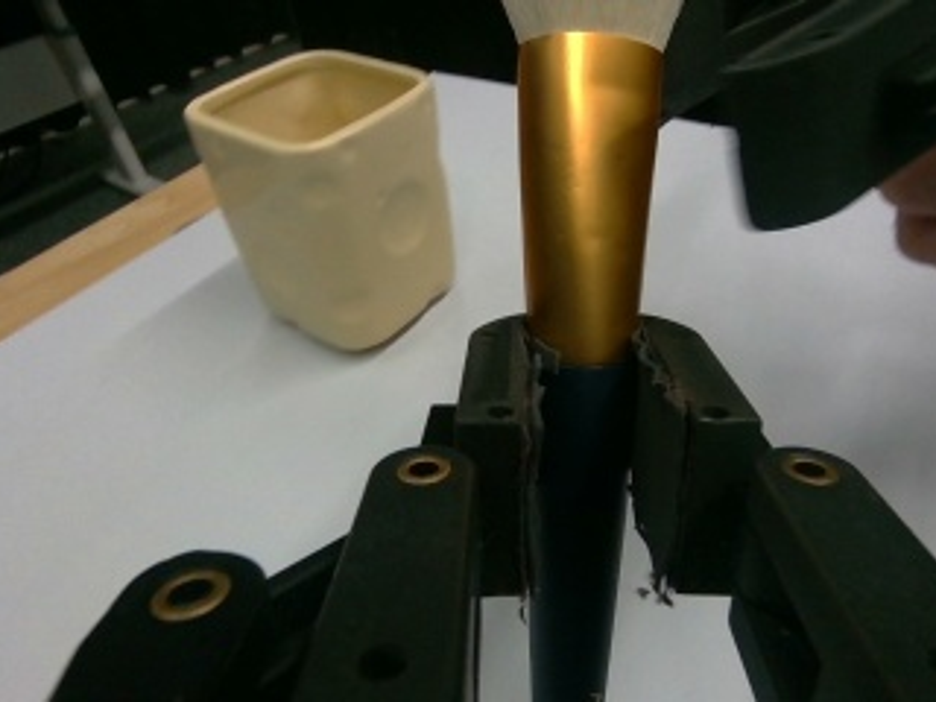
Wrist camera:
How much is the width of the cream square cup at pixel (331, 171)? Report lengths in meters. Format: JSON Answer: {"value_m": 0.099}
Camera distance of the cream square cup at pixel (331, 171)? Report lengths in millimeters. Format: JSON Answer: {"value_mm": 239}
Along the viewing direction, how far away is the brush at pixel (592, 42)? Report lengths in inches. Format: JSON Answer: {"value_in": 3.2}
